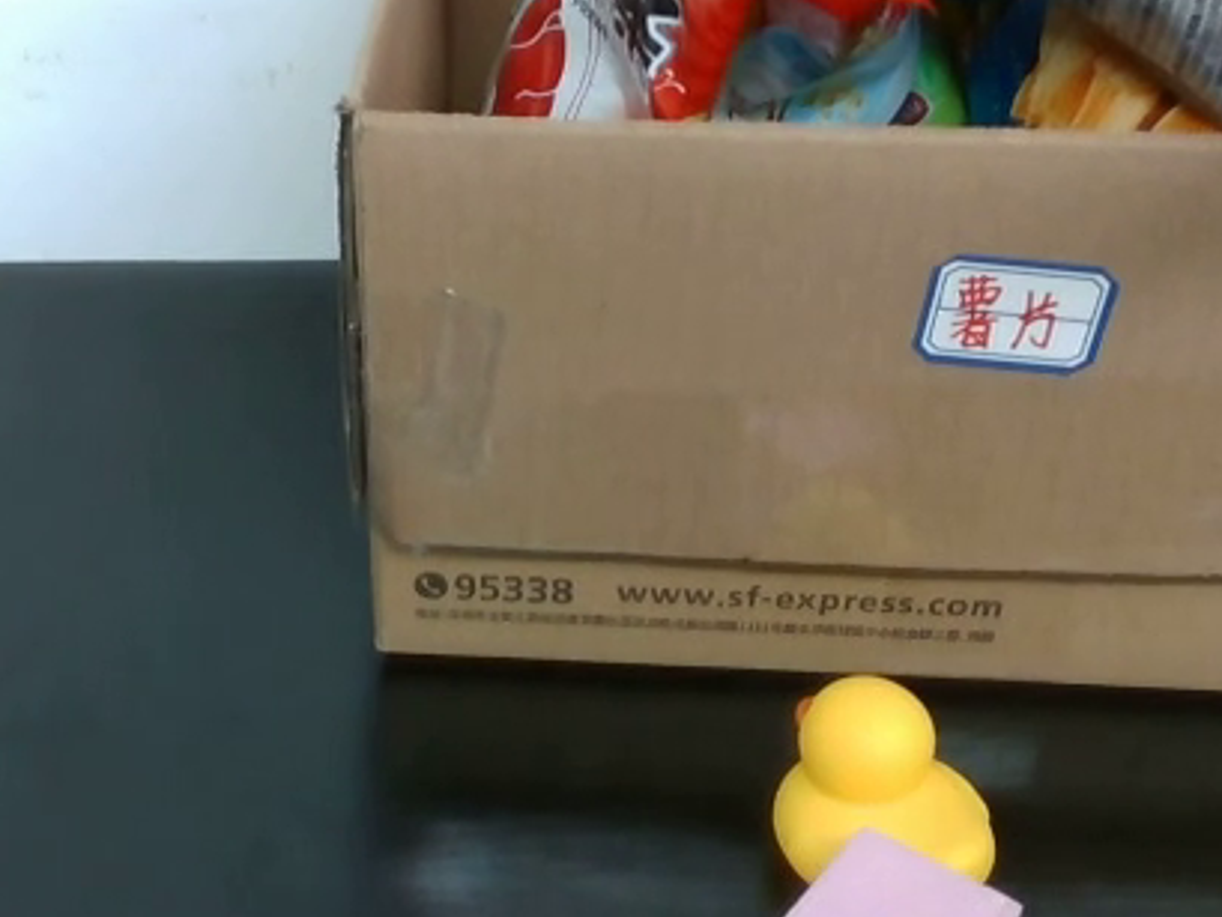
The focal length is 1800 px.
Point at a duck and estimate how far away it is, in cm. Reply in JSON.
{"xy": [870, 772], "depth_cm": 40.7}
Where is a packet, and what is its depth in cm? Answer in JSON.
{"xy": [631, 19], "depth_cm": 42.1}
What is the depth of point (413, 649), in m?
0.48
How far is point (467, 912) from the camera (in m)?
0.42
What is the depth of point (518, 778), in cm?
45.2
